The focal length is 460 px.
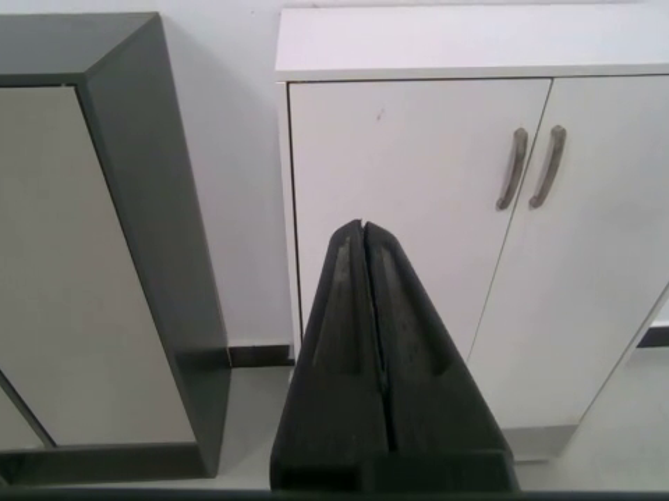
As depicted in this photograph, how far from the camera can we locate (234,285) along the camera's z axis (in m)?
0.873

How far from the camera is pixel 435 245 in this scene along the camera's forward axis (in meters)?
0.506

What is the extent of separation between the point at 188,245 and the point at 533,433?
0.662m

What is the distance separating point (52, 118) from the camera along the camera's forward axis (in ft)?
1.262

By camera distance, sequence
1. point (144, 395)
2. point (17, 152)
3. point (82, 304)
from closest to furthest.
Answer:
point (17, 152) → point (82, 304) → point (144, 395)

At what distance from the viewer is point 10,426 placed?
0.687 meters

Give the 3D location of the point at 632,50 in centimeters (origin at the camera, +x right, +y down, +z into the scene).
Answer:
(27.1, -18.2, 42.9)

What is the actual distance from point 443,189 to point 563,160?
0.117 meters

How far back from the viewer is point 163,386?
2.081 feet

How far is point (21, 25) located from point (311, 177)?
382 millimetres

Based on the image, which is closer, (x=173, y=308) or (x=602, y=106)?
(x=602, y=106)

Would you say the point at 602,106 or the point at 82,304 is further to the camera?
the point at 82,304

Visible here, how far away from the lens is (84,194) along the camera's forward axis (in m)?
0.431

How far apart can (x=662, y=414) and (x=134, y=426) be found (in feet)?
3.300

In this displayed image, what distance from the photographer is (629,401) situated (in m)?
0.964

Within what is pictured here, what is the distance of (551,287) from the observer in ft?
1.851

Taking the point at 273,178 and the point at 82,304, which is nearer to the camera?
the point at 82,304

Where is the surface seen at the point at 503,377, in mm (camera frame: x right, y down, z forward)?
(248, 188, 684)

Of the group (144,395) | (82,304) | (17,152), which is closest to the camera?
(17,152)

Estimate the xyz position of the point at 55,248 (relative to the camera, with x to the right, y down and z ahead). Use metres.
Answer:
(-0.290, -0.002, 0.472)

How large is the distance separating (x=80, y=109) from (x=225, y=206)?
1.259 feet

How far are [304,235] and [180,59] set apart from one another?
328 millimetres

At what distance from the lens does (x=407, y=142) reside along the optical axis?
42.2 cm
